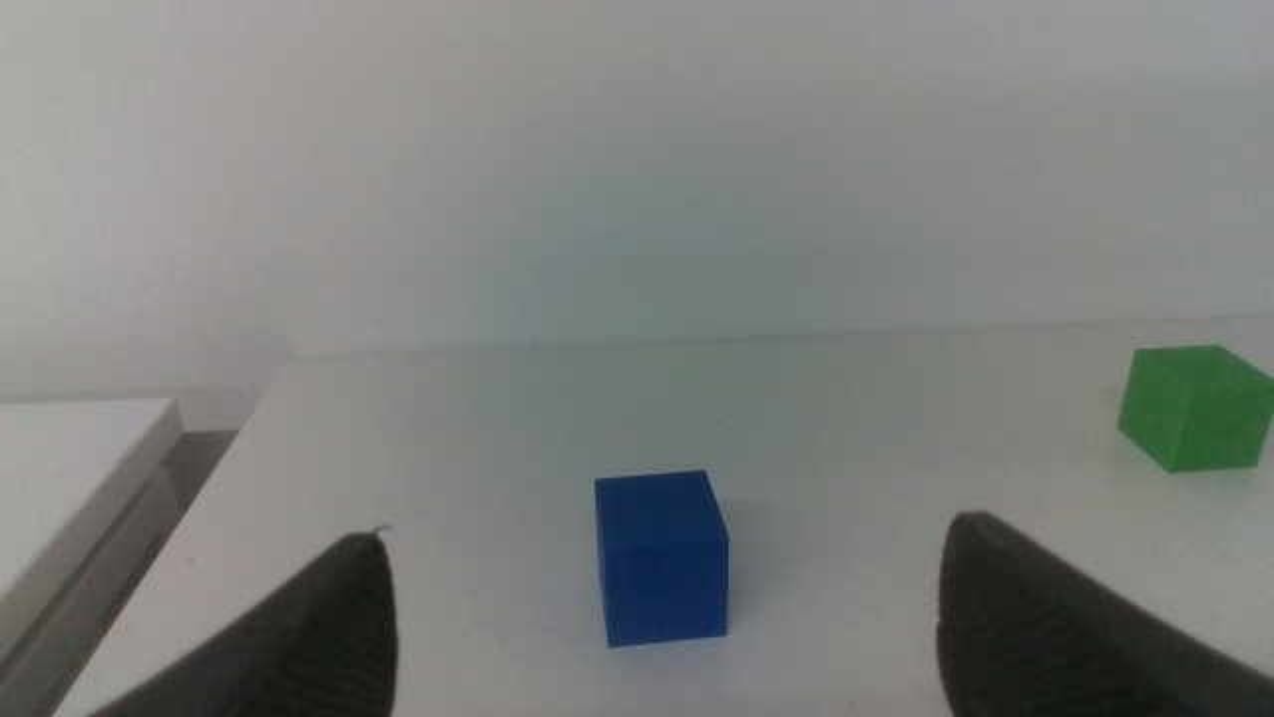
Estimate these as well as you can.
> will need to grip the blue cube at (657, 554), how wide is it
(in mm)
approx. 50 mm
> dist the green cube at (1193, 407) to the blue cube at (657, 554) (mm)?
approx. 297 mm
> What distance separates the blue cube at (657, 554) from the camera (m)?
approx. 0.354 m
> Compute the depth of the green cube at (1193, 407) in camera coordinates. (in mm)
approx. 459 mm
